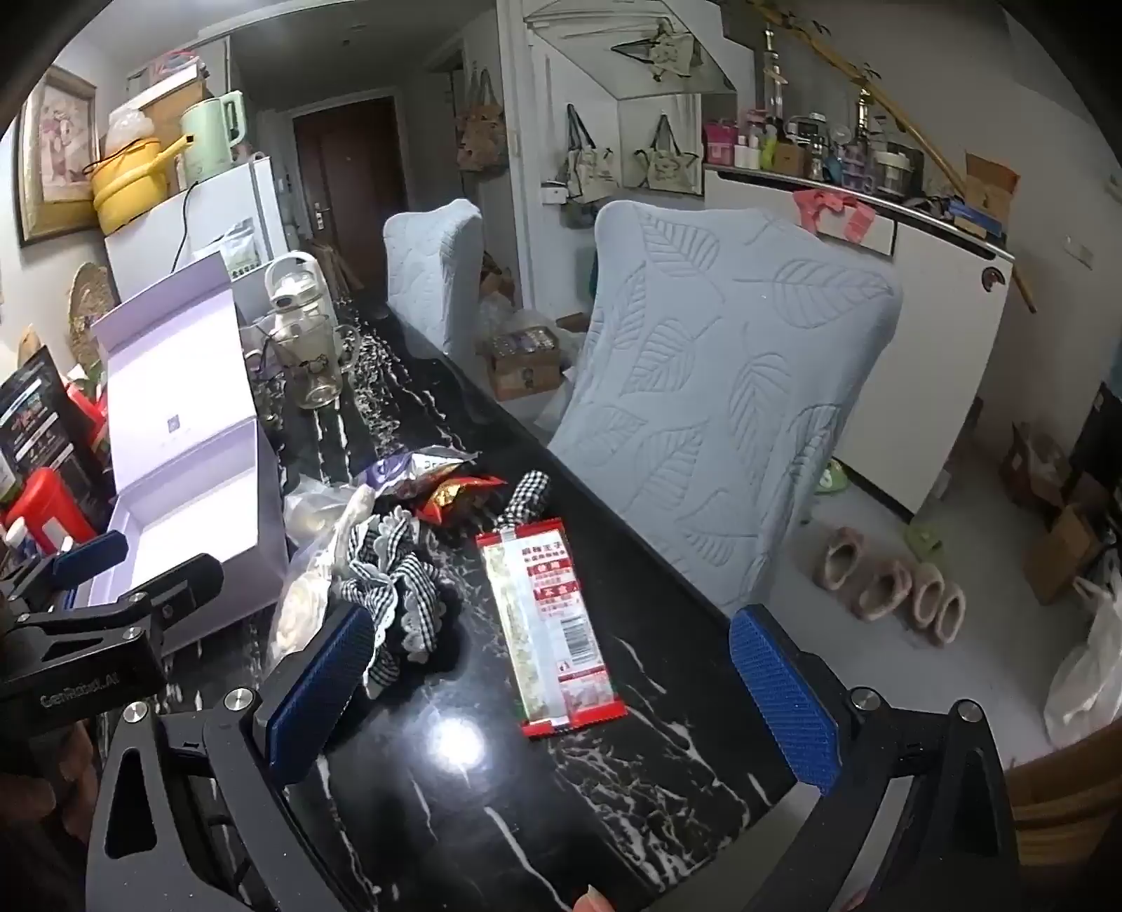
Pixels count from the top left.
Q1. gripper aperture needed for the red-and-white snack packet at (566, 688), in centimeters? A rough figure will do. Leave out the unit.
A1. 5

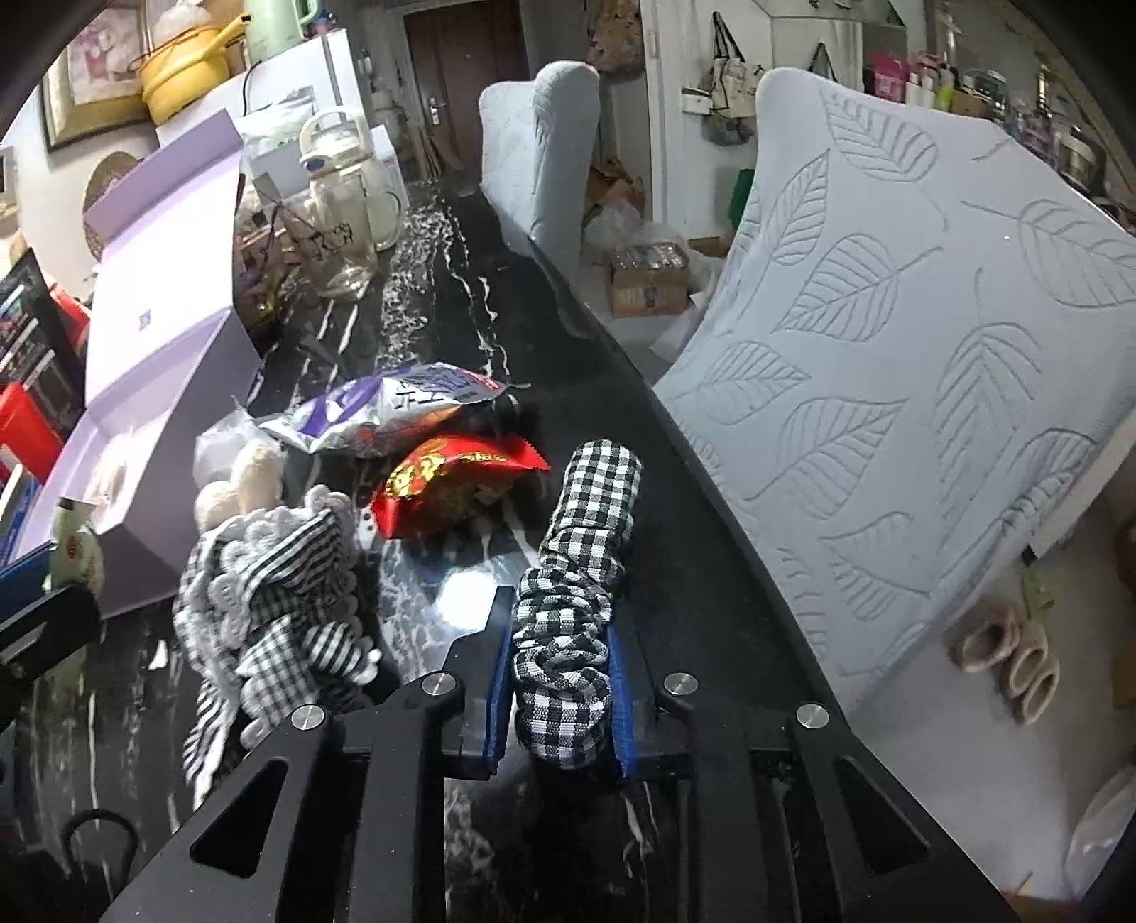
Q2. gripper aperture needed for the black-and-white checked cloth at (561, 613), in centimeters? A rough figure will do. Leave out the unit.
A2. 2

